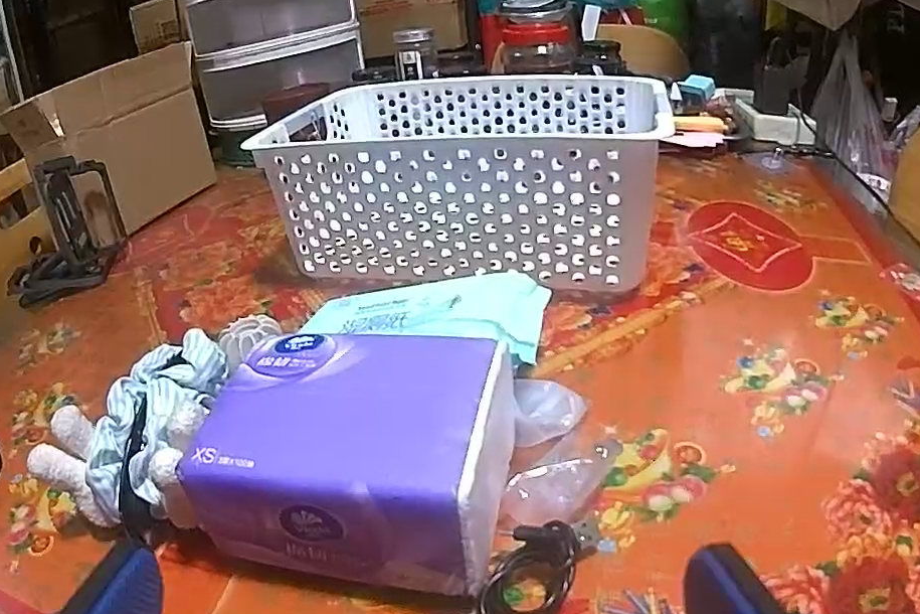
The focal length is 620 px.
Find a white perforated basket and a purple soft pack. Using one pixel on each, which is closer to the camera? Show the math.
White perforated basket: pixel (494, 172), depth ≈ 37.2 cm
Purple soft pack: pixel (355, 458), depth ≈ 22.3 cm
Depths: 22.3 < 37.2
Answer: purple soft pack
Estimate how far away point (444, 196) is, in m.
0.39
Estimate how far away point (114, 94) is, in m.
0.59
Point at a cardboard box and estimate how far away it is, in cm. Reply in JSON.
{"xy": [131, 118], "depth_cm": 61.9}
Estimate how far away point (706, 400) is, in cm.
32.8
